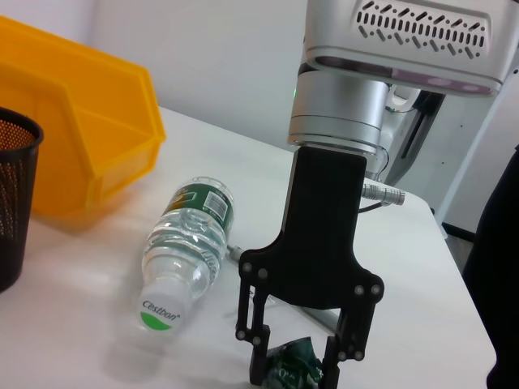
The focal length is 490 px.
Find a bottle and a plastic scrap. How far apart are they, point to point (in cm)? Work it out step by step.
Bottle: pixel (185, 247), depth ≈ 34.8 cm
Plastic scrap: pixel (296, 367), depth ≈ 31.1 cm
Offset in the image plane ≈ 10.3 cm
Depth offset = 34.8 − 31.1 = 3.7 cm
Total distance = √(offset in the image plane² + depth offset²) = √(10.3² + 3.7²) = 10.9 cm
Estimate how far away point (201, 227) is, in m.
0.37
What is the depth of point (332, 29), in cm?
21.6
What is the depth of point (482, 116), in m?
1.88
